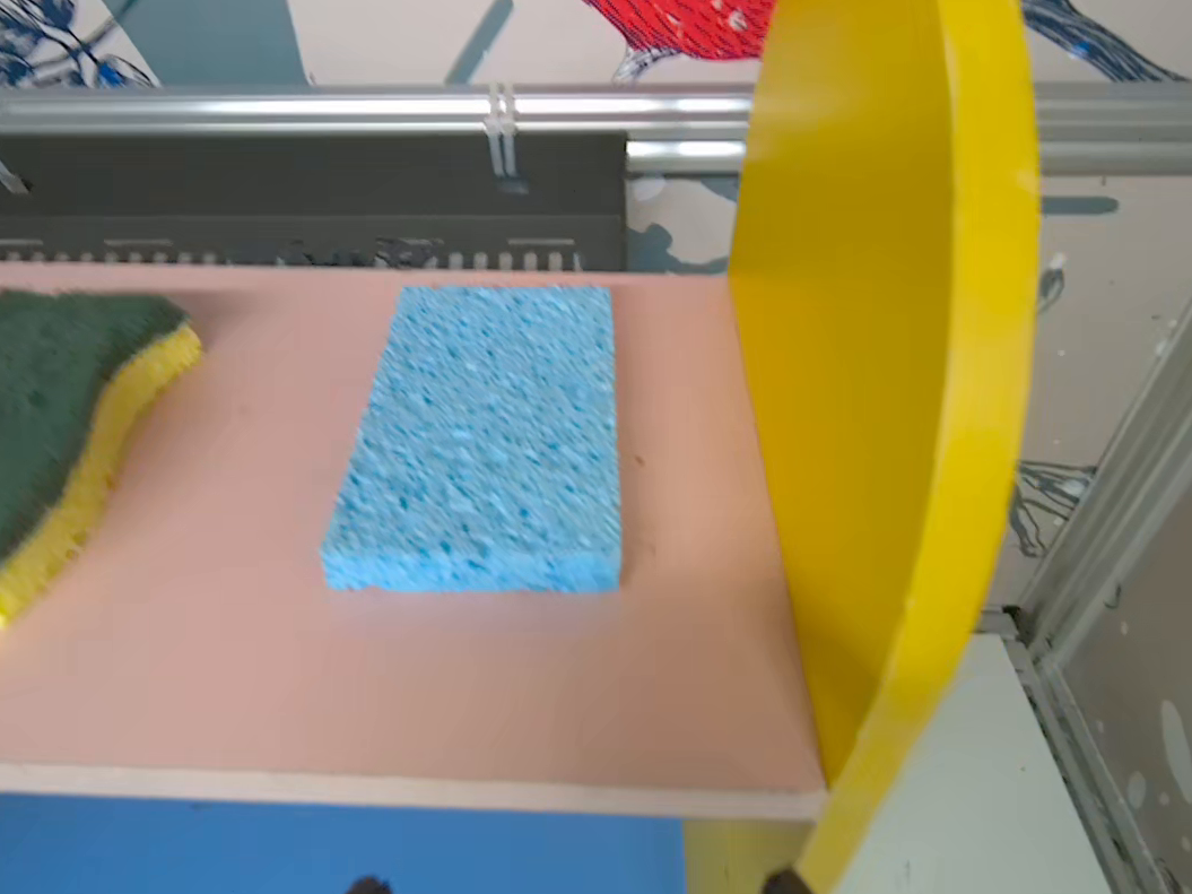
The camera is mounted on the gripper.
> For a 100 millimetres opening, is the light blue sponge at (481, 493) narrow enough?
yes
